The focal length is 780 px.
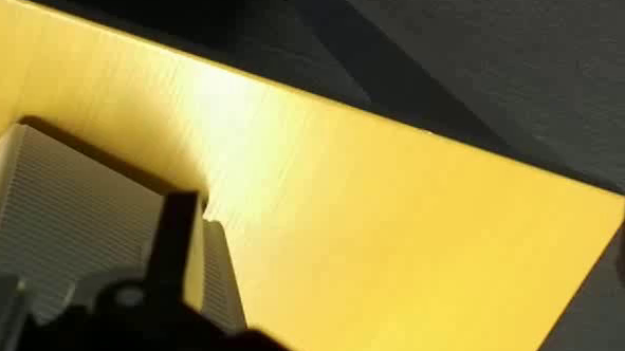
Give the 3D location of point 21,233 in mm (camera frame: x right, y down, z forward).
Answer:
(-162, 32, 428)

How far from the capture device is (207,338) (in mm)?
101

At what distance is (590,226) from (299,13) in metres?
0.65

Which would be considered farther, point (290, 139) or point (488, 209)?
point (488, 209)

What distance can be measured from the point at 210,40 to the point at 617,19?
0.72 meters

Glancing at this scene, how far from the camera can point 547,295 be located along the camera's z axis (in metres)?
0.70

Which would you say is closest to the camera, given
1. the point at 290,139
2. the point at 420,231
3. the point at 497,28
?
the point at 290,139

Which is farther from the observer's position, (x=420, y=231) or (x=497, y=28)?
(x=497, y=28)

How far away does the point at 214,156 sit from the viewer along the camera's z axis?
0.54 meters

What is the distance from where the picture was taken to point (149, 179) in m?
0.54

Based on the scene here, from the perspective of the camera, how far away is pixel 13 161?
1.485 feet

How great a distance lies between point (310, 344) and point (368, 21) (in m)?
0.44

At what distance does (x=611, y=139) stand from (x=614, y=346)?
61.5 centimetres

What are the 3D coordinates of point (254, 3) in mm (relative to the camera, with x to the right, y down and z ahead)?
(-93, -275, 1223)

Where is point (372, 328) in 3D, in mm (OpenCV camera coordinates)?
(50, 128, 664)

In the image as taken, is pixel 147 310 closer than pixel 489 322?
Yes

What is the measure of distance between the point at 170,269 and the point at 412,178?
488mm

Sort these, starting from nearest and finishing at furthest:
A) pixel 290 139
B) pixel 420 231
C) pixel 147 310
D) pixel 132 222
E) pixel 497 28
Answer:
1. pixel 147 310
2. pixel 132 222
3. pixel 290 139
4. pixel 420 231
5. pixel 497 28

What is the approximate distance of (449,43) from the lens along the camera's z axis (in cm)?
132.9

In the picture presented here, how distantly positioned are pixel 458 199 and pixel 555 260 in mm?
126

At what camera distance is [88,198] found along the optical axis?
47.7cm

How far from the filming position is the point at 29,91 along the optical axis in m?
0.48

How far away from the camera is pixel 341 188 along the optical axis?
23.05 inches
